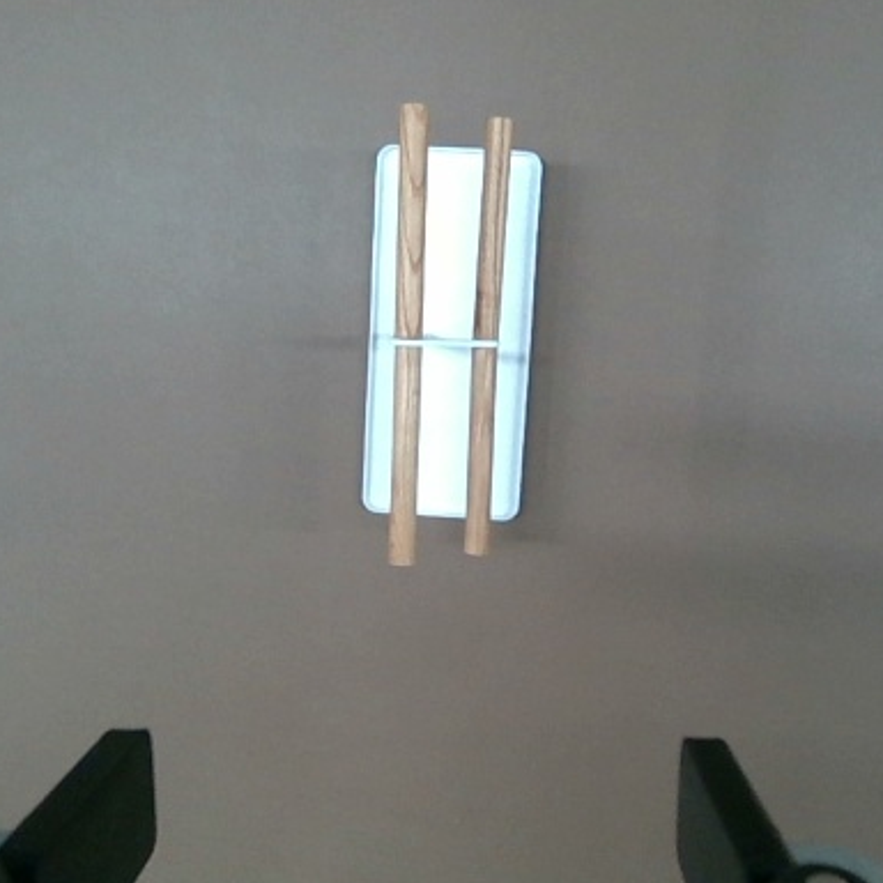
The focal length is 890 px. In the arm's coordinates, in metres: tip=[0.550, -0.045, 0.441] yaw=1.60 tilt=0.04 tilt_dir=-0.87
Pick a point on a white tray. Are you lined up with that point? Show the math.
White tray: pixel (454, 166)
Where the gripper would land: (475, 491)
Error right in the picture ~ -0.010 m
Error up in the picture ~ 0.193 m
Picture right, in the arm's axes = (cos(yaw), sin(yaw)) = (cos(1.60), sin(1.60)) = (-0.029, 1.000)
Picture up, in the arm's axes = (-sin(yaw), cos(yaw)) = (-1.000, -0.029)
Move = error right * picture right + error up * picture up = -0.010 * (-0.029, 1.000) + 0.193 * (-1.000, -0.029) = (-0.193, -0.016) m
New position = tip + move = (0.550, -0.045) + (-0.193, -0.016) = (0.357, -0.061) m
Length of the move = sqrt((-0.193)**2 + (-0.016)**2) = 0.194 m
Lined up (within 0.02 m)? 0.194 >= 0.02, so no
